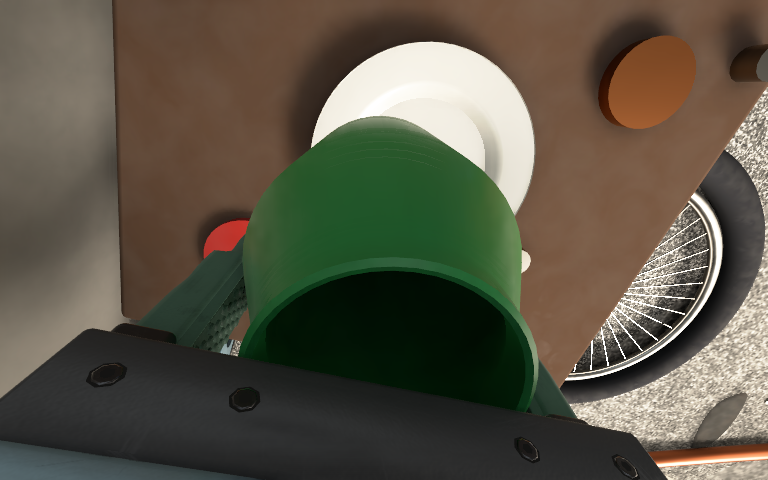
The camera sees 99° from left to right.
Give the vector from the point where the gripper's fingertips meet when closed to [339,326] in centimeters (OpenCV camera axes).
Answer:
(-1.3, 2.4, -0.8)

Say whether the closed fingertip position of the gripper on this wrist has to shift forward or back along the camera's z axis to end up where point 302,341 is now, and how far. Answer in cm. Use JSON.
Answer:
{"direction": "back", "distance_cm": 2.8}

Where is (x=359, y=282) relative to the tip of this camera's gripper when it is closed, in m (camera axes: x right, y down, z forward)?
(-0.007, 0.009, 0.032)

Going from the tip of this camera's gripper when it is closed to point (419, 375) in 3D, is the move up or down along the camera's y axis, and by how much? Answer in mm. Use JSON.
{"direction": "down", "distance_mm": 35}

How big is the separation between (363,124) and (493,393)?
0.100 meters

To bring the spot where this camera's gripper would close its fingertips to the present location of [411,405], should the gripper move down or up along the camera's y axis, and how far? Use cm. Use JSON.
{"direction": "down", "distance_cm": 1.7}

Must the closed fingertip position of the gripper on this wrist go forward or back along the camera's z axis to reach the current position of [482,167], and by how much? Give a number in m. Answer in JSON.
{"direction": "forward", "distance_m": 0.156}

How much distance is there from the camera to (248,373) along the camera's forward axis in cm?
5.8

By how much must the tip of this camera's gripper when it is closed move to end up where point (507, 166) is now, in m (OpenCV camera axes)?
(0.118, -0.081, 0.145)

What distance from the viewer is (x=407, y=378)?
0.120 meters

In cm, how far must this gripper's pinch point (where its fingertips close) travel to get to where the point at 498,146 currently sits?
20.2

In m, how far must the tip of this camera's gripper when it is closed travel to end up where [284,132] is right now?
0.200

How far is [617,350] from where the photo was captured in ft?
4.685

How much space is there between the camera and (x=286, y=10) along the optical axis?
0.260 meters

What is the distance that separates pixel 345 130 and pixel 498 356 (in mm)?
89

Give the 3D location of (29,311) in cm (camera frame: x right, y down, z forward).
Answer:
(-81.8, 16.5, 76.1)

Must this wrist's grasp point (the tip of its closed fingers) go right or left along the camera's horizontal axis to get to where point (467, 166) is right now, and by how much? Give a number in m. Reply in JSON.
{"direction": "right", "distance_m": 0.030}

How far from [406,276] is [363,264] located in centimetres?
13.6

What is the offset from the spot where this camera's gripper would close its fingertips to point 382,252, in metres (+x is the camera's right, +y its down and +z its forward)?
(0.007, -0.012, -0.096)

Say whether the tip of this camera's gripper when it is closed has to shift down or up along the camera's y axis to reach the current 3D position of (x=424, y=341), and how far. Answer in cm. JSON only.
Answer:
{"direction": "down", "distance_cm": 2.8}
